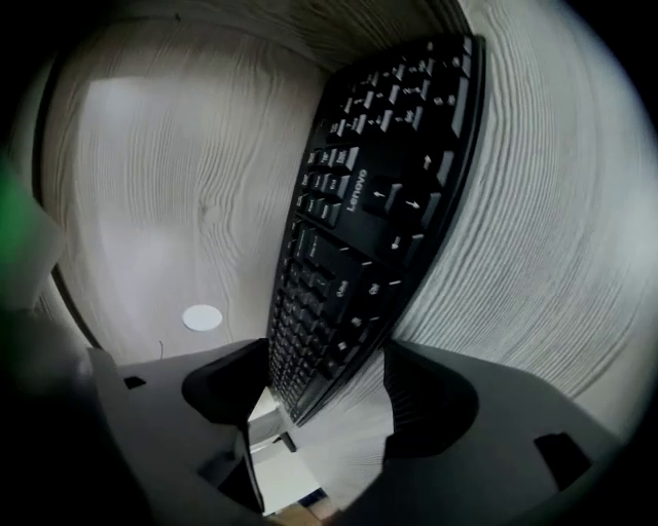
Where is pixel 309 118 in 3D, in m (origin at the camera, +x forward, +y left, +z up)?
(0.119, 0.018, 0.140)

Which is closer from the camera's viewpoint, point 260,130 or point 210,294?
point 260,130

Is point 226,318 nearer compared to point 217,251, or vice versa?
point 217,251

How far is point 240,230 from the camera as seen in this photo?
141 millimetres

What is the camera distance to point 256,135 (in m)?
0.10

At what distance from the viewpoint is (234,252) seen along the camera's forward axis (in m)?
0.15

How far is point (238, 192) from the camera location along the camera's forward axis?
12.2 centimetres

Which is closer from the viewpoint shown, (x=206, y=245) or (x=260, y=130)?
(x=260, y=130)

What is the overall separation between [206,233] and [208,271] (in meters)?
0.04

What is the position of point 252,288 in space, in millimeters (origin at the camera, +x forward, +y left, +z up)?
(182, 96, -32)

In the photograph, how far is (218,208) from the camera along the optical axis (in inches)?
4.66

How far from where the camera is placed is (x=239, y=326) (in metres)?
0.20

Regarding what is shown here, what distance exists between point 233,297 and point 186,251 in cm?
7.9

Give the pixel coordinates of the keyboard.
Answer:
[375, 216]

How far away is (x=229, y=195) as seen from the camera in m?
0.12

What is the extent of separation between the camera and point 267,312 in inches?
8.58

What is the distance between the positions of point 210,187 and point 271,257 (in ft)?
0.32

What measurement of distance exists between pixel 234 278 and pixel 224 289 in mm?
18
